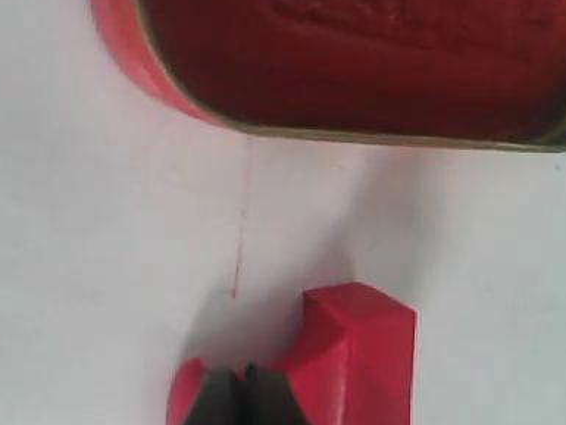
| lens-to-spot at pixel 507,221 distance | 20.2 cm |
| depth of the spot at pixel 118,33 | 11.8 cm |
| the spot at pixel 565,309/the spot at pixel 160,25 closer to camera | The spot at pixel 160,25 |
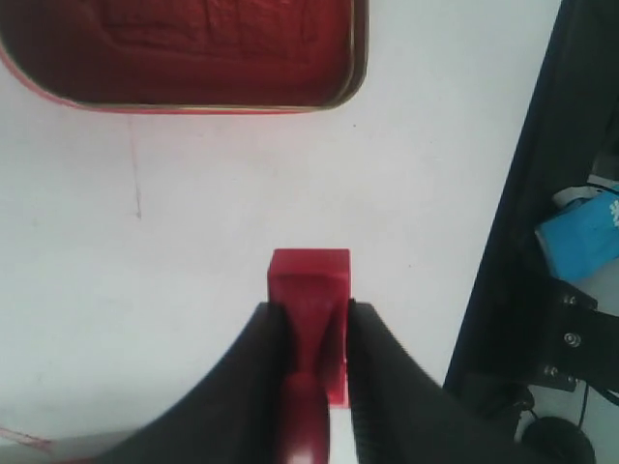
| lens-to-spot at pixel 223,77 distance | 17.8 cm |
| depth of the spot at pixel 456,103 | 26.8 cm |
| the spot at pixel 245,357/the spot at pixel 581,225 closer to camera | The spot at pixel 245,357 |
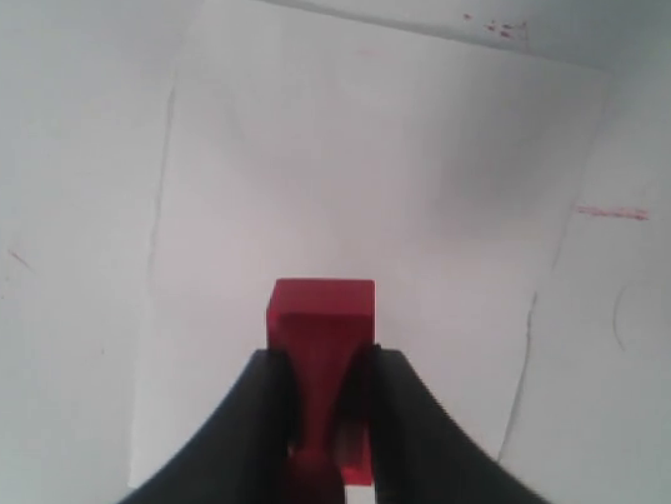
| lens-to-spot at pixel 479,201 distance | 16.0 cm |
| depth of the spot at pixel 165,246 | 16.9 cm |
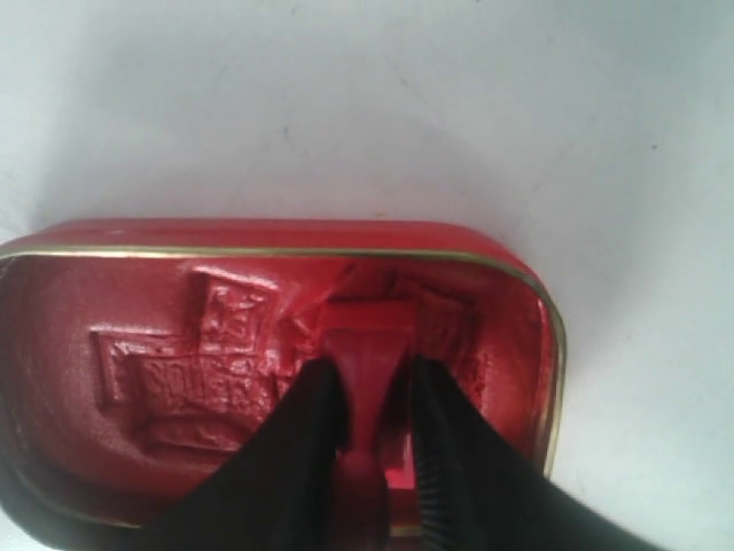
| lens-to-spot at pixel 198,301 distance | 13.4 cm |
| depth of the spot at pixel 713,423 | 15.0 cm |
